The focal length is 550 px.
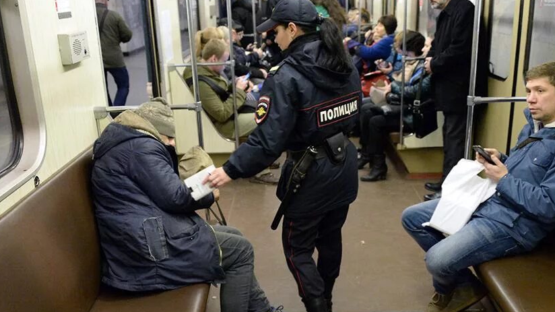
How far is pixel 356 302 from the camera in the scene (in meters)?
3.05

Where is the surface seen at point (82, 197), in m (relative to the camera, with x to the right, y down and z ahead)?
(-0.82, 0.17, 2.30)

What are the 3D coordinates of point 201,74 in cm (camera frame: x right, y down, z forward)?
(-67, -72, 486)

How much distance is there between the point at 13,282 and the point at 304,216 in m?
1.27

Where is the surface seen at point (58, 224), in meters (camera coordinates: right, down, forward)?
(-0.83, 0.26, 2.08)

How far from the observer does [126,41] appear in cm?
634

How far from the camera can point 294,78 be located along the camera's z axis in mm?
2359

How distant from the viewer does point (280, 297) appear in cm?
313

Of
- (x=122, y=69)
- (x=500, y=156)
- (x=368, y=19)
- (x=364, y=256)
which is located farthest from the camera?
(x=368, y=19)

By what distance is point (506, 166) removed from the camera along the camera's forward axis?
264 cm

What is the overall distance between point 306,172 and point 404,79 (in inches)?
104

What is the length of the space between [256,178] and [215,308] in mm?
2224

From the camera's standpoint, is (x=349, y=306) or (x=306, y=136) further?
(x=349, y=306)

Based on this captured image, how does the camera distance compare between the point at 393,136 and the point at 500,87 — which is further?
the point at 393,136

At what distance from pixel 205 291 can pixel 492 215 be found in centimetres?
136

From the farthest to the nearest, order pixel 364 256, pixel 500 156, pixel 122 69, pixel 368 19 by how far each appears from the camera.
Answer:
pixel 368 19
pixel 122 69
pixel 364 256
pixel 500 156

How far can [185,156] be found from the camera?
2.81m

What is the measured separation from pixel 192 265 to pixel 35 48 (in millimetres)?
1085

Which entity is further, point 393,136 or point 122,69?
point 122,69

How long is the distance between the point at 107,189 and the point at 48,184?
0.27 metres

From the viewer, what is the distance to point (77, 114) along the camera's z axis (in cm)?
265

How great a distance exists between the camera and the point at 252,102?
204 inches

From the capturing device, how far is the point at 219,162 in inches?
209
